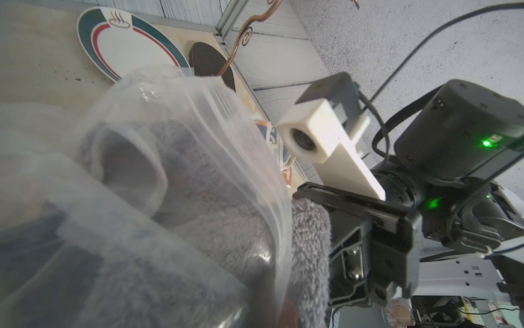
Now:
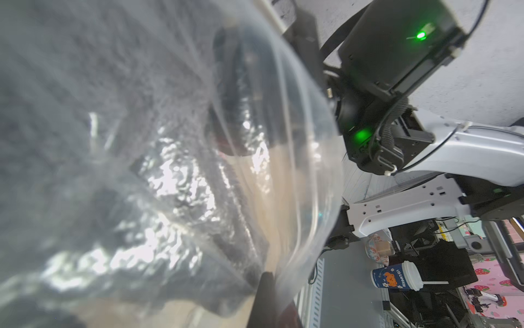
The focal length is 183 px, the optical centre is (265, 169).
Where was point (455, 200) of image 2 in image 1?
[493, 285]
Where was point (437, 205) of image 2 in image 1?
[473, 286]
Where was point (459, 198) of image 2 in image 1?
[498, 284]
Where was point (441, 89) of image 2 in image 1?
hidden
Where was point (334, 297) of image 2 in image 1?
out of view
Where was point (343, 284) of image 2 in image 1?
out of view
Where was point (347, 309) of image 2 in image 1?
out of view
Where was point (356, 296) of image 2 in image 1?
out of view
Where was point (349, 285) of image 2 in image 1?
out of view
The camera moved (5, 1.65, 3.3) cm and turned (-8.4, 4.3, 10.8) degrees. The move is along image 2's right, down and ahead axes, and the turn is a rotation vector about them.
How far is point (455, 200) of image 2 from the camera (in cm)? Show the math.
Same point in image 1: (493, 285)
Lens distortion: small, but non-square pixels can throw off triangulation
Depth by eye ≈ 30.7 cm
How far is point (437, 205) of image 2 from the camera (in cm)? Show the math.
Same point in image 1: (473, 286)
Lens distortion: small, but non-square pixels can throw off triangulation
Depth by eye ≈ 32.3 cm
